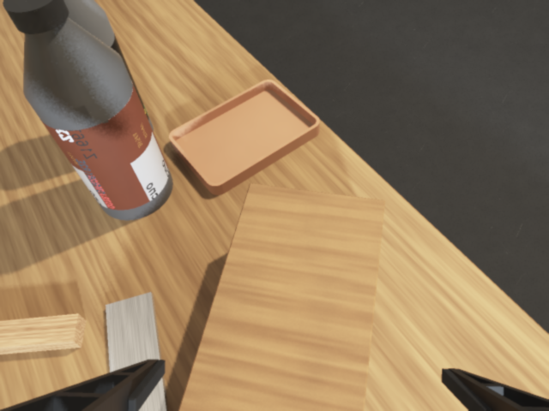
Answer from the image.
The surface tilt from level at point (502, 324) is 0 deg.
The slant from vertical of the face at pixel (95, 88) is 29 deg.
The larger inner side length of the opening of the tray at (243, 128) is 11 centimeters.
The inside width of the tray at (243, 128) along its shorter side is 8 centimeters.
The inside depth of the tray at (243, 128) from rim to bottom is 1 centimeter.
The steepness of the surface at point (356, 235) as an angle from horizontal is 0 deg.
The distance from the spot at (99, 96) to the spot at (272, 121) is 18 centimeters.
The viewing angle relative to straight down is 35 deg.
